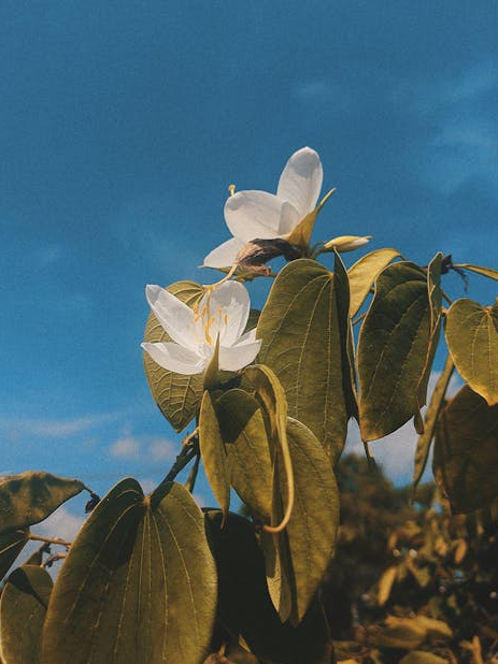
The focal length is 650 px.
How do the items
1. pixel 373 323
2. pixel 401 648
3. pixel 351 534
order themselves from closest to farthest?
pixel 373 323 → pixel 401 648 → pixel 351 534

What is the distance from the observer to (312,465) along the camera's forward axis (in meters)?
0.37

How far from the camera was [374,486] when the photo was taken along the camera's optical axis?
216 inches

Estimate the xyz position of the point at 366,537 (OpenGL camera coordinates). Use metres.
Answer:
(0.74, -1.30, -4.11)

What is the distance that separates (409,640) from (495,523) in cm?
70

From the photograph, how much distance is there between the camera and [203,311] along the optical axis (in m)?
0.49

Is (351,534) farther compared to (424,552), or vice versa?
(351,534)

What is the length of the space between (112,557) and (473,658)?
3.91 ft

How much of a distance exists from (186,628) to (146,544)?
0.06 m

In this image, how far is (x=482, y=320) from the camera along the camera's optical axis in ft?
1.48

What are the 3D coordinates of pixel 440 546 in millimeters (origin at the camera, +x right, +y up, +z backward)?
(625, -700, -2119)

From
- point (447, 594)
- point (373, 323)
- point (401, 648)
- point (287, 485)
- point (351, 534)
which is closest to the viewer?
point (287, 485)

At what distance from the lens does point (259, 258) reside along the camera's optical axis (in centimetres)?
51

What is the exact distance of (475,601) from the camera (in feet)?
6.34

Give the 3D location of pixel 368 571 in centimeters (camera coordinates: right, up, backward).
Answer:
(98, -195, -531)

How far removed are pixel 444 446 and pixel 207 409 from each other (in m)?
0.22

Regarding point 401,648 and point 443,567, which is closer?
point 401,648

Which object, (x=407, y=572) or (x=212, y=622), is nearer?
(x=212, y=622)

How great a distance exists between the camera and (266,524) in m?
0.36

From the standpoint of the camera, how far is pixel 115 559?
389 millimetres

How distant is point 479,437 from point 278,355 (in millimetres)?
182

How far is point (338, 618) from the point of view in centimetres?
562

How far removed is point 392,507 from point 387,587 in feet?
12.1
